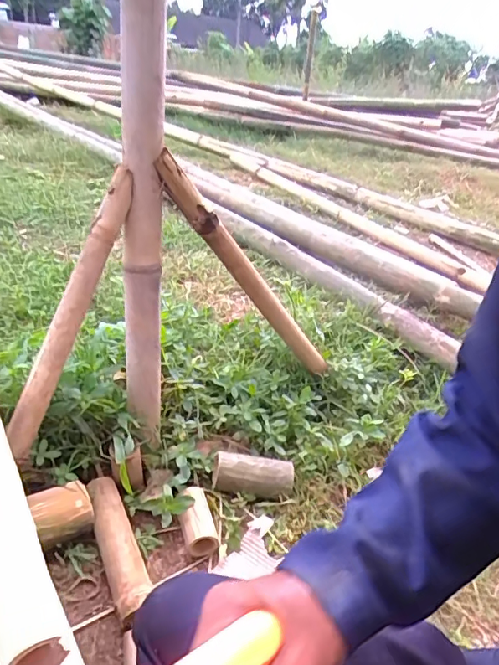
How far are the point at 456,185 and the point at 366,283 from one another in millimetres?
1517

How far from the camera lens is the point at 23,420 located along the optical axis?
26.28 inches

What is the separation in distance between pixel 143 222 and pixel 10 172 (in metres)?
1.54

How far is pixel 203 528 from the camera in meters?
0.74

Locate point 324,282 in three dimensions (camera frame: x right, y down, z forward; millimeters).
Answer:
(208, -139, 1363)

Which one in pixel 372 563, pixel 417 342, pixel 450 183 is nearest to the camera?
pixel 372 563

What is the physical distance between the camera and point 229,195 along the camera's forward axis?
1.83 meters

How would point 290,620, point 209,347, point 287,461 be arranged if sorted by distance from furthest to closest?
point 209,347, point 287,461, point 290,620

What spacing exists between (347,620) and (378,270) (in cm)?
130.1

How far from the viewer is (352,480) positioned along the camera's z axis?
905 mm

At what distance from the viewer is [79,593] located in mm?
677

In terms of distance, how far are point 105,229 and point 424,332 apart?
2.774 feet

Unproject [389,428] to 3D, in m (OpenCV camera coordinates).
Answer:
(0.291, 0.199, 1.017)

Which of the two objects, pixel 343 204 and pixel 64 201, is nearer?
pixel 64 201

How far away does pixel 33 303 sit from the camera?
1117mm

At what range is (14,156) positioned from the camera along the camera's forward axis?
6.691 feet

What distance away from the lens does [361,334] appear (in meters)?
1.23

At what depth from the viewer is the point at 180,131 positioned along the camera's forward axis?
2416 millimetres

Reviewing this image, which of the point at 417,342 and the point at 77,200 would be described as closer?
the point at 417,342

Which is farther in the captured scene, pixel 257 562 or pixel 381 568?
pixel 257 562

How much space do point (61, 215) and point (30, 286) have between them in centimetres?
50.7

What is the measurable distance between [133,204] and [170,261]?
757 millimetres

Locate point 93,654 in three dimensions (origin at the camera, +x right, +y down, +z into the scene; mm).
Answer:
(-196, 404, 615)
